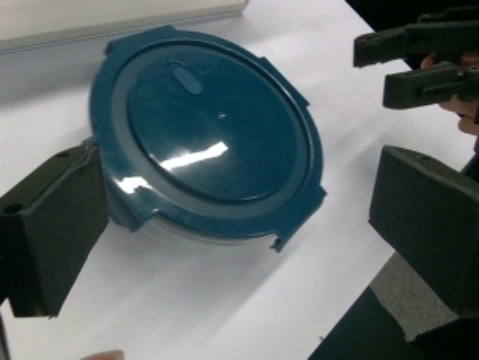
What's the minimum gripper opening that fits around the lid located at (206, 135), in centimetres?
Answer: Roughly 14.1 cm.
